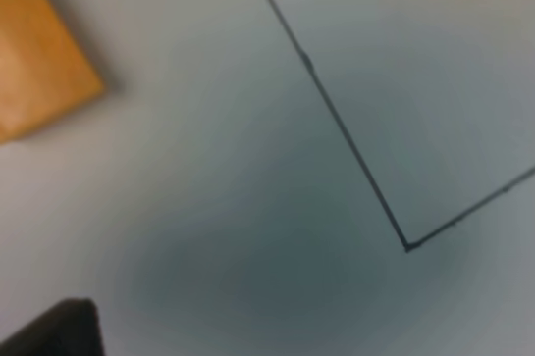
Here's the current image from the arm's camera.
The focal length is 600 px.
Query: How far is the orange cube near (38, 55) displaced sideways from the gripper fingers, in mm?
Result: Left by 86 mm
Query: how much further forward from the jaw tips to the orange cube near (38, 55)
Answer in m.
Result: Approx. 0.091 m
